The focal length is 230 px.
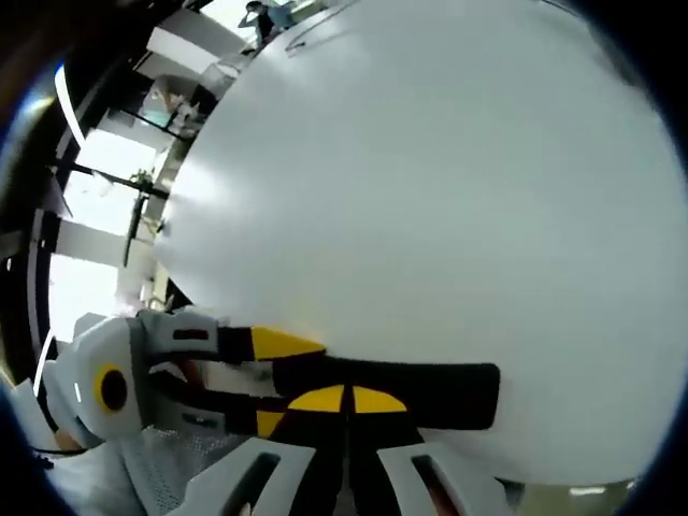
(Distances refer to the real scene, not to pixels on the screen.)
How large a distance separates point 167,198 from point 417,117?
997mm

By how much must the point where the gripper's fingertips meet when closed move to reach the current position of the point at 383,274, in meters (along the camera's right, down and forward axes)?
(0.012, -0.057, 0.014)

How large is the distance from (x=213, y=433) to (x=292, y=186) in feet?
0.707

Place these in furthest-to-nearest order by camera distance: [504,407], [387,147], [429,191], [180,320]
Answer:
[387,147] > [429,191] > [180,320] > [504,407]

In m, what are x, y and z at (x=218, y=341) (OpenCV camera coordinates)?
(-0.074, 0.037, 0.113)

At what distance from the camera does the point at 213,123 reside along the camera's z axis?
487 millimetres

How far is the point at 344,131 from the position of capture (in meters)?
0.181

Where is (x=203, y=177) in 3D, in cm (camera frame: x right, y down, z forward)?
(-29.2, -20.6, 36.8)

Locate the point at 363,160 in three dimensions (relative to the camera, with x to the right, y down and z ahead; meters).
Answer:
(0.014, -0.093, 0.164)

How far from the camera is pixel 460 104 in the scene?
126 mm

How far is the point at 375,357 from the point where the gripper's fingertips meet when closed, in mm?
12

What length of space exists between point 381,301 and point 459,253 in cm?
5.6

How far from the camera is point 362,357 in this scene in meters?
0.140

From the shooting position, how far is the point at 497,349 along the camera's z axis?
0.099 metres

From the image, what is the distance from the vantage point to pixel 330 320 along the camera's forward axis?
156 millimetres

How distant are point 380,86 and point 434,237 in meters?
0.178

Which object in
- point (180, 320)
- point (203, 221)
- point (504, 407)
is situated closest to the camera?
point (504, 407)

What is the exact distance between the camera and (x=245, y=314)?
0.681ft

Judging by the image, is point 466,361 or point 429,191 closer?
point 466,361

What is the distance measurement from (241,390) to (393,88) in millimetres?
339

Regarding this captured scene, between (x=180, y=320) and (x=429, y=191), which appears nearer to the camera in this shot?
(x=180, y=320)

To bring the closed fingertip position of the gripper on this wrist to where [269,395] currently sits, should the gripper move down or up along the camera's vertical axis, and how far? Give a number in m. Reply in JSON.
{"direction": "down", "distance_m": 0.048}

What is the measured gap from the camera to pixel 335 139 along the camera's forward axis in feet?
0.606

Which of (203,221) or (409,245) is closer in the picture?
(409,245)

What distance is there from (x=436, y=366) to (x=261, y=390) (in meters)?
0.154

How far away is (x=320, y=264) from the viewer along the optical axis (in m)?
0.168

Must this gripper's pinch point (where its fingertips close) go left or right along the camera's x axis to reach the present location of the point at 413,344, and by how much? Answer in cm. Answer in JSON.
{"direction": "right", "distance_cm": 2.8}
